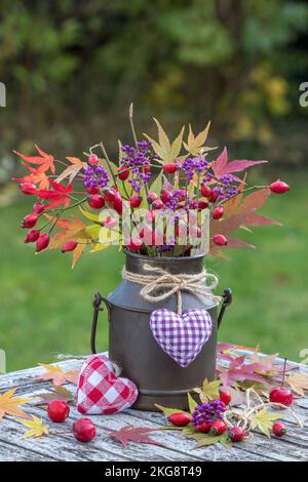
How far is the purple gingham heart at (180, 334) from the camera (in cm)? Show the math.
Edge pixels: (149, 326), (212, 326)
Physical size ≈ 6.5 cm
Apparent size = 212 - 149 = 63 px
Focal length ≈ 1450 px
Depth = focal length · physical size / apparent size = 1450 · 6.5 / 63 = 149.6 cm
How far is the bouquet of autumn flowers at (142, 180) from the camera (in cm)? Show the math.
Edge pixels: (32, 209), (288, 188)
Physical size ≈ 27.0 cm
Apparent size = √((288 - 32)² + (209 - 188)²) = 257 px
Depth = focal length · physical size / apparent size = 1450 · 27.0 / 257 = 152.3 cm
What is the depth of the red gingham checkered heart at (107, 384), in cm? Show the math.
Edge pixels: (76, 389), (137, 389)
Physical size ≈ 6.5 cm
Apparent size = 137 - 76 = 61 px
Depth = focal length · physical size / apparent size = 1450 · 6.5 / 61 = 154.5 cm
